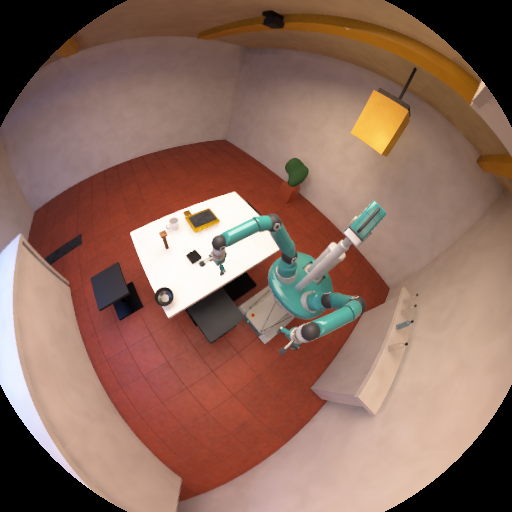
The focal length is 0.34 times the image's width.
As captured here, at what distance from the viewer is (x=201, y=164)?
11.233ft

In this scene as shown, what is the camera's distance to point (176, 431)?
38.62 inches

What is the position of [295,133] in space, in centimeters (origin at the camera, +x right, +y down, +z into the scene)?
(83.2, -257.9, 293.8)

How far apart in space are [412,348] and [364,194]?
257.1cm

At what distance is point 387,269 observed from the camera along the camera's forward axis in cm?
276.5

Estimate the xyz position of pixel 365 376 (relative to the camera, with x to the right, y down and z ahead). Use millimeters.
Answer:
(997, 1098, 1077)

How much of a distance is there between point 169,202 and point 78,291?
80.09 inches

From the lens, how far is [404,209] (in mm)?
2074

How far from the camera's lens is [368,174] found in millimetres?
2321

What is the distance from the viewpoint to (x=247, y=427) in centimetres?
119.7

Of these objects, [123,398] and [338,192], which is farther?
[338,192]

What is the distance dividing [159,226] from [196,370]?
58.39 inches

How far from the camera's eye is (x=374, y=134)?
112.2 centimetres

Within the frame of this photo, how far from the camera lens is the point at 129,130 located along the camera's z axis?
2453 mm

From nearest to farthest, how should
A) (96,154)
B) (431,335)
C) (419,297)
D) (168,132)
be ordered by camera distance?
(431,335)
(419,297)
(96,154)
(168,132)

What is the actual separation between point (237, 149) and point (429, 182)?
15.212ft

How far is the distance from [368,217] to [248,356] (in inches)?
69.19

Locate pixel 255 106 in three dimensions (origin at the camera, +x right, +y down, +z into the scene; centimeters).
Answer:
(-1.2, -372.7, 317.3)

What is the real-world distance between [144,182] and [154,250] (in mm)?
2474

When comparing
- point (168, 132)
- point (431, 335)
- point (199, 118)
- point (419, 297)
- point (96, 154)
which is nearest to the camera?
point (431, 335)

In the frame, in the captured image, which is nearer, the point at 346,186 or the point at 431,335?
the point at 431,335

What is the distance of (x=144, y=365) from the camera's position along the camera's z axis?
1.306 m

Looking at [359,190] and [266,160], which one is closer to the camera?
[359,190]
